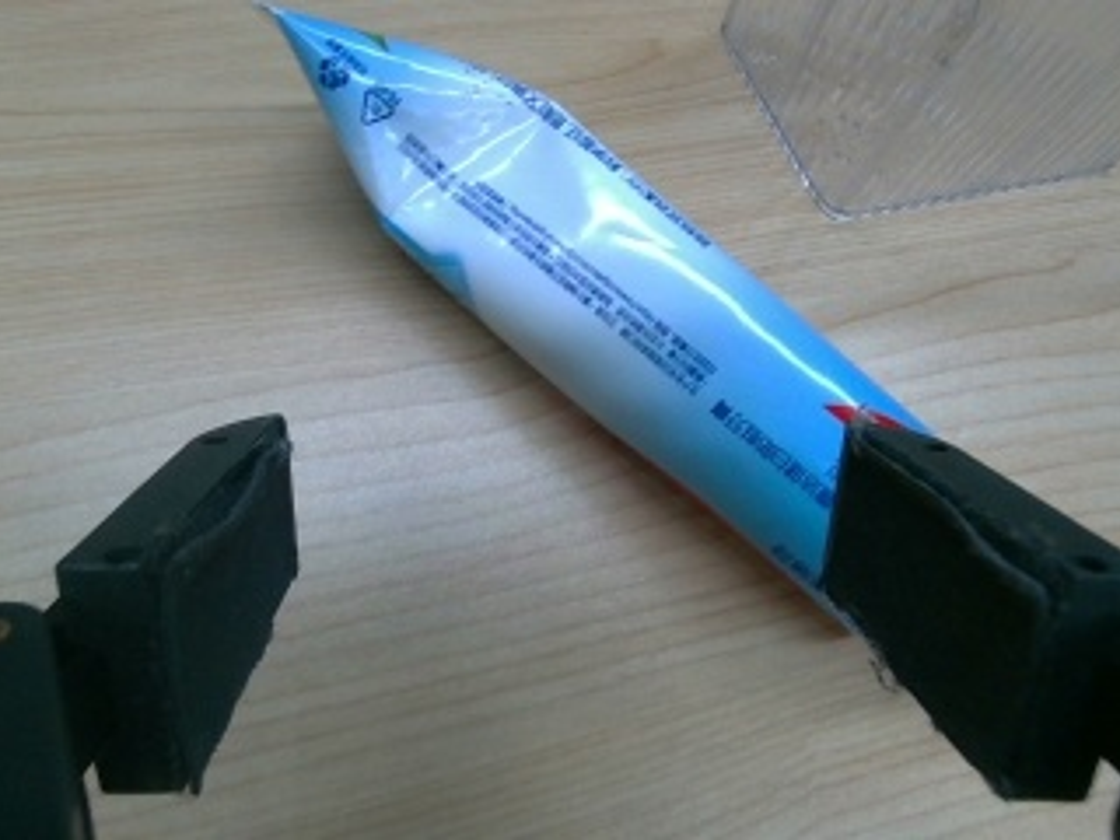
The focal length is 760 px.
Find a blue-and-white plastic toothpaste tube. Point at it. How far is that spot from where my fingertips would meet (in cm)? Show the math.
Where the fingertips would meet: pixel (555, 471), depth ≈ 11.4 cm
Blue-and-white plastic toothpaste tube: pixel (512, 204), depth ≈ 16.0 cm
Forward = object depth - fingertip depth = 16.0 - 11.4 = 4.6 cm
Right of the fingertips ≈ -0.5 cm
Down from the fingertips ≈ -5.3 cm
Straight-line distance = √(forward² + right² + down²) = √(4.6² + (-0.5)² + (-5.3)²) = 7.0 cm
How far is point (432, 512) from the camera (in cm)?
16.2
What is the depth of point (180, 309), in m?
0.18
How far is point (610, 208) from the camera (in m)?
0.15
